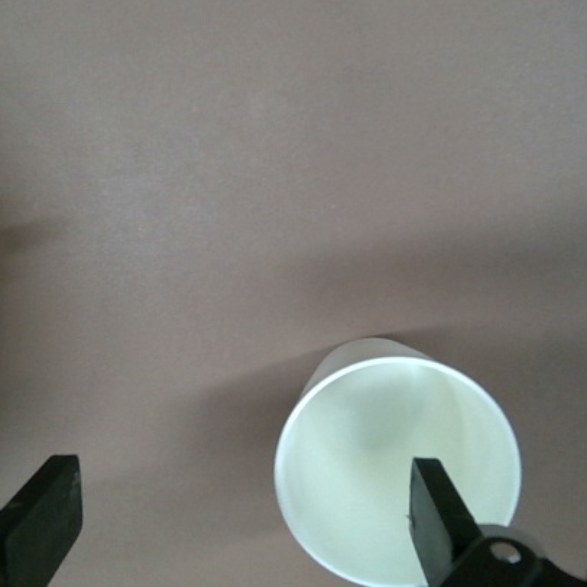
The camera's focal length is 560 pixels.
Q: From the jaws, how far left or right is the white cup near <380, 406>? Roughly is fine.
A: Right by 6 cm
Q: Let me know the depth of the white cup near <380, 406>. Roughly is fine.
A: Approximately 26 cm
